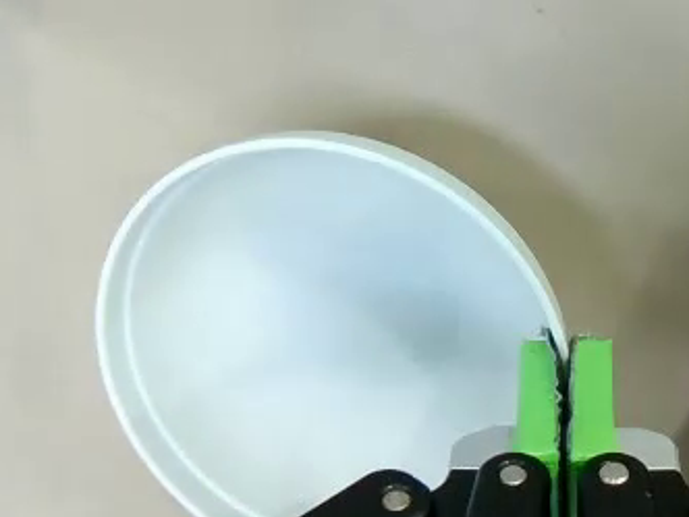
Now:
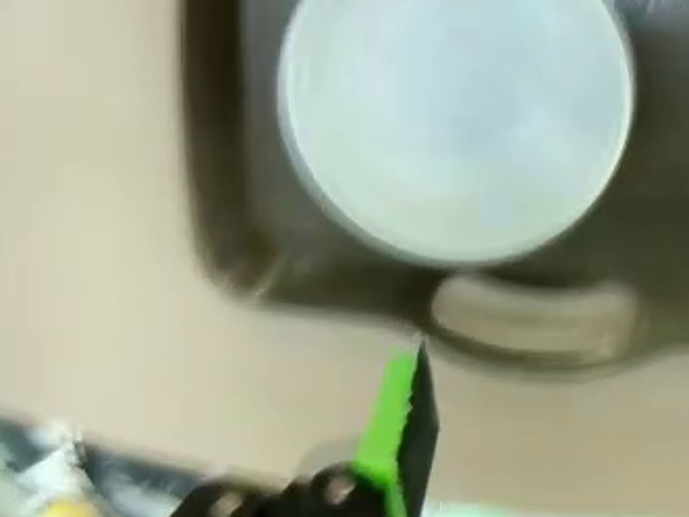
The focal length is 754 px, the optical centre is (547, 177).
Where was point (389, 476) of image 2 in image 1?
on the gripper
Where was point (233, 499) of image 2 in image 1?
on the gripper
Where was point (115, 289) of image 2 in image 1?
out of view
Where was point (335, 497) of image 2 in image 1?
on the gripper
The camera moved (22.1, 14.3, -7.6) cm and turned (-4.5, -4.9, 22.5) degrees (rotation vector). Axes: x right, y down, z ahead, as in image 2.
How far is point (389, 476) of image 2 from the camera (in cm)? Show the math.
In image 1: it moves with the camera, so can't triangulate
Depth by eye: about 10.2 cm
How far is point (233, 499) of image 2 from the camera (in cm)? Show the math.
In image 1: it moves with the camera, so can't triangulate
Depth by eye: about 9.5 cm
